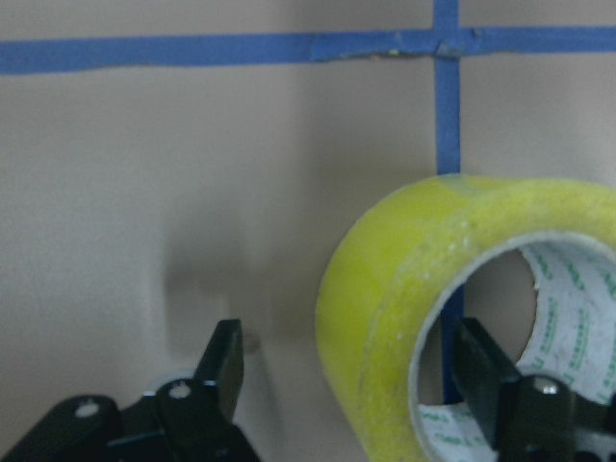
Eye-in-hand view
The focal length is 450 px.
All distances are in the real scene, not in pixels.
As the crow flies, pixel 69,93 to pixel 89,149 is 2 cm.
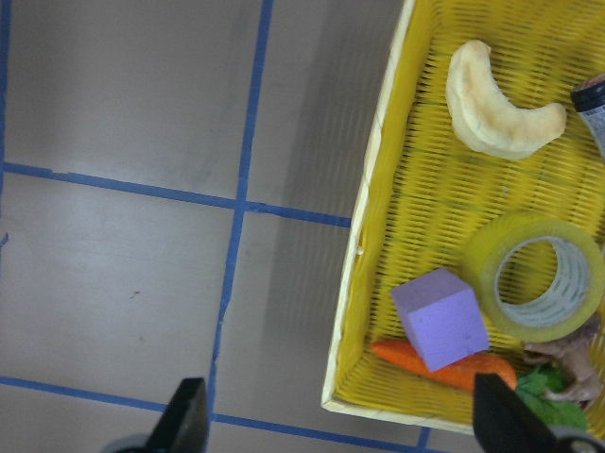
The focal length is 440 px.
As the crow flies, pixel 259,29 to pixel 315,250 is 21 cm.
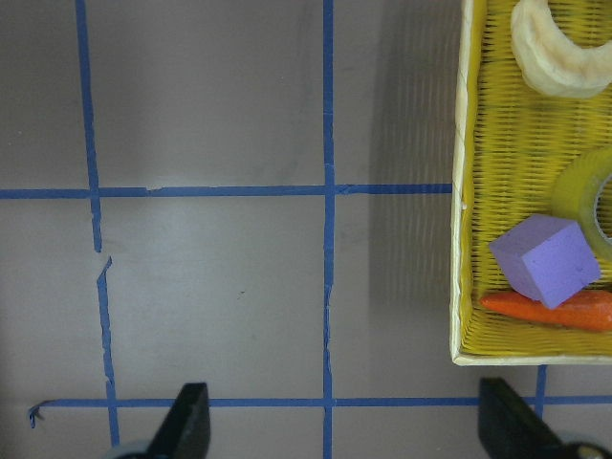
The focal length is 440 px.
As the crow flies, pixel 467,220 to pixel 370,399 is 23 cm.
